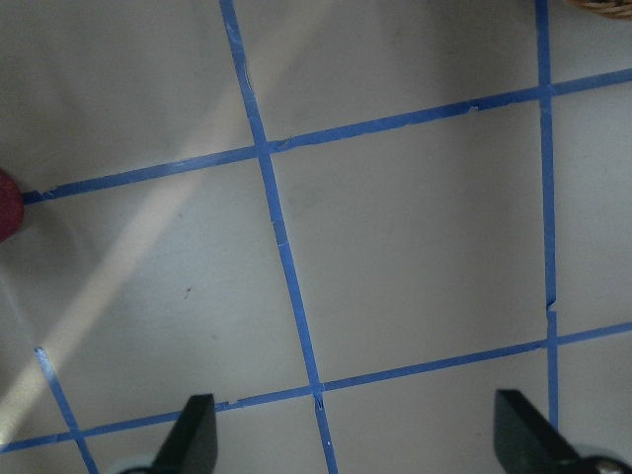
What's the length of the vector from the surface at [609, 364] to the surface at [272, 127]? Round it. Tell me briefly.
Estimated: 16 inches.
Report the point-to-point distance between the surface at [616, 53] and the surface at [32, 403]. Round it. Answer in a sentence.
The distance is about 24 inches.
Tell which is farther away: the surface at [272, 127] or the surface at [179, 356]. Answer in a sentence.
The surface at [179, 356] is more distant.
